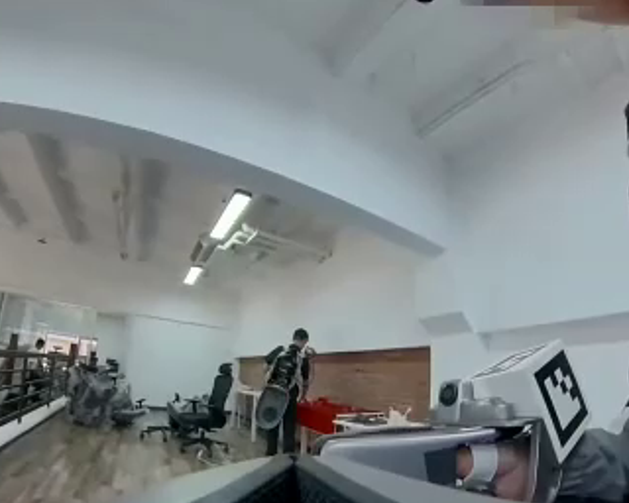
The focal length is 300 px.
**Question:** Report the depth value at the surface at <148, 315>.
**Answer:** The distance between the lens and the surface at <148, 315> is 5.20 metres.

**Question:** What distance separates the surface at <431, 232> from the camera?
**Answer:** The range from the camera to the surface at <431, 232> is 2.18 metres.

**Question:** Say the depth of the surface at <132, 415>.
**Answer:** The z-distance from the camera to the surface at <132, 415> is 3.55 metres.

